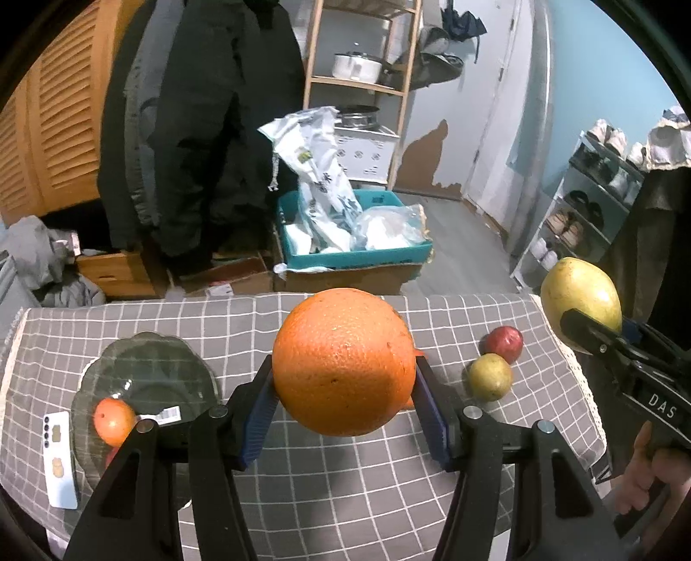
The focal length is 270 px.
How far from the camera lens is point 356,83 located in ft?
1.89

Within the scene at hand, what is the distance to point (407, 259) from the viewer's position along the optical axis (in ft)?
2.04

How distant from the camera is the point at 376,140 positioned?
2.215 feet

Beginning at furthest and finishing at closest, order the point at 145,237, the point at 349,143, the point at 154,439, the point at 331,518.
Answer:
the point at 349,143 > the point at 145,237 > the point at 331,518 > the point at 154,439

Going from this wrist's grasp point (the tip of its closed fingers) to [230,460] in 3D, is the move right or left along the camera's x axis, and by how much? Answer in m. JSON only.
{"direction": "left", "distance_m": 0.031}

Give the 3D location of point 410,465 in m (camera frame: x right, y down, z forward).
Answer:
(0.083, 0.214, 0.268)

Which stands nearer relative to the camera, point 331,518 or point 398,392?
point 398,392

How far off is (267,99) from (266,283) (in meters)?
0.50

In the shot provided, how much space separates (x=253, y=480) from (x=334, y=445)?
10.2cm

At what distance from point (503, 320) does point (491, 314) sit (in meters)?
0.03

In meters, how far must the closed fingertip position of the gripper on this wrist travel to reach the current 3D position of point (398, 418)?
0.24

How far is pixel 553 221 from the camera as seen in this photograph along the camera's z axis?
2.979 feet

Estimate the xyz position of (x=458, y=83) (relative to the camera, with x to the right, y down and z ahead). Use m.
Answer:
(0.718, -1.302, 1.153)

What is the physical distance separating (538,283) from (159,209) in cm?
155.8

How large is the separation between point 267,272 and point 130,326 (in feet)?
1.48

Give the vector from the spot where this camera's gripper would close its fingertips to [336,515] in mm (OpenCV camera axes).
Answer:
(-8, 204, 76)

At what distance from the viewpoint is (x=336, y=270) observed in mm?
571

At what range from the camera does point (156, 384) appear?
0.28m

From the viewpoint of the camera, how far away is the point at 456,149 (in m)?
1.52

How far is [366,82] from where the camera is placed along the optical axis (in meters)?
0.60

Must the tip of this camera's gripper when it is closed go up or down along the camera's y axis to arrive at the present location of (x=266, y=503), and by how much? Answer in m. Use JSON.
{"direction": "down", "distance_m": 0.179}

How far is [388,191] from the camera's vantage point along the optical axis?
0.77m

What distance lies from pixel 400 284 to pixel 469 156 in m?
1.49

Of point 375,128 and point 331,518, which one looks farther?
point 375,128

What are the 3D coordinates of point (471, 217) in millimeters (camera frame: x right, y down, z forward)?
(894, -518, 1657)

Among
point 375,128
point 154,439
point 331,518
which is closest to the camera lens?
point 154,439

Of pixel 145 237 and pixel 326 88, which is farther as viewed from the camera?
pixel 326 88
